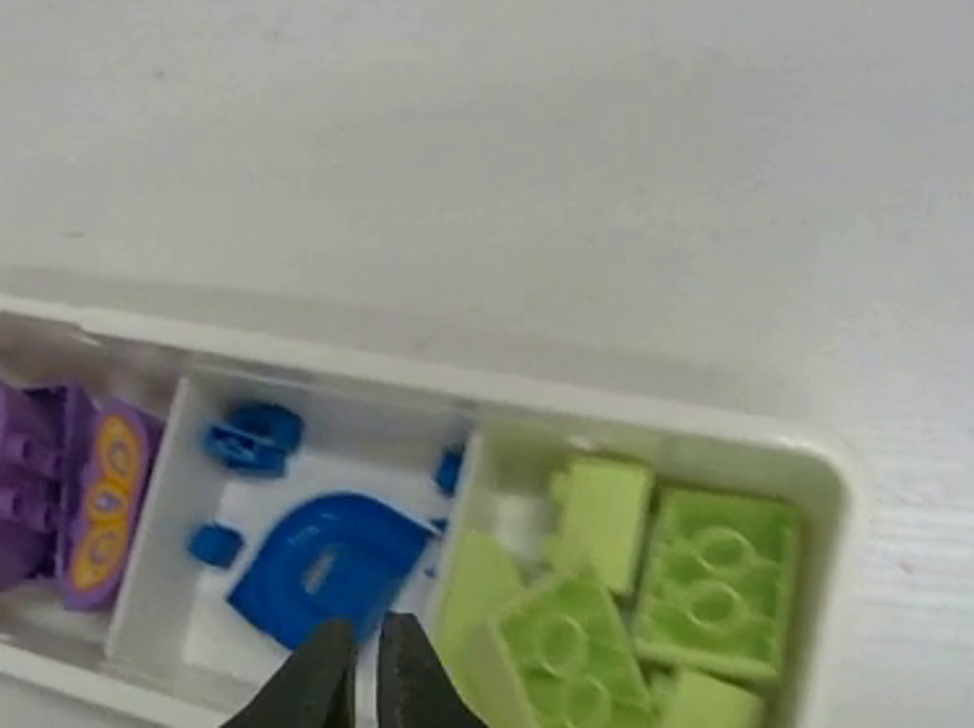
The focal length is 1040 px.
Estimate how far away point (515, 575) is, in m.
0.252
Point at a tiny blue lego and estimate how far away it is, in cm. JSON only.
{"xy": [257, 434], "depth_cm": 30.1}
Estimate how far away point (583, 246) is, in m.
0.302
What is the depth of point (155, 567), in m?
0.288
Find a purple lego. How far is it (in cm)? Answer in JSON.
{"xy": [14, 484], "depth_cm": 29.1}
